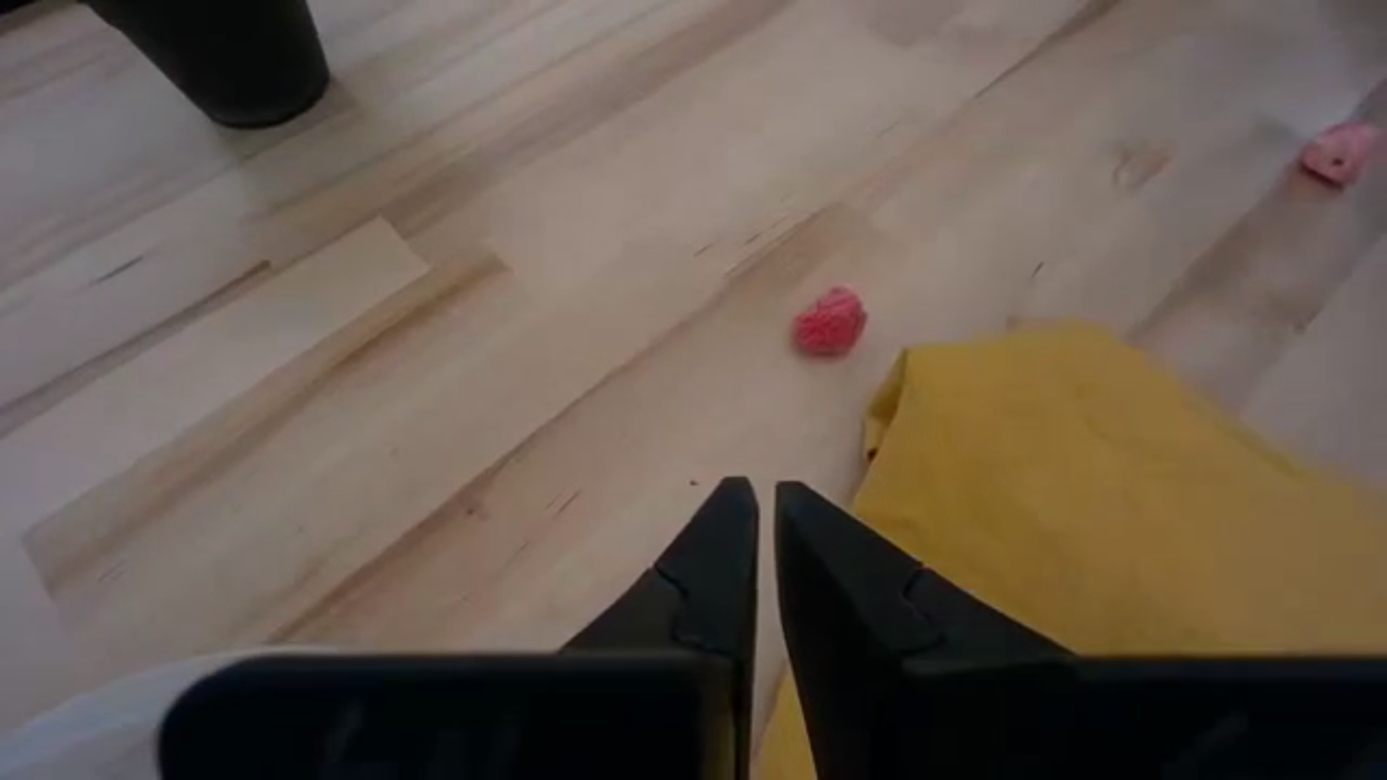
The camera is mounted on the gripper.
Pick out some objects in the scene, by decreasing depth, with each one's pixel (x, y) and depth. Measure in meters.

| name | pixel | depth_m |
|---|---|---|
| pink toy piece | [1338, 154] | 0.348 |
| black cup | [248, 63] | 0.315 |
| pink toy piece | [831, 326] | 0.283 |
| yellow cloth | [1063, 479] | 0.230 |

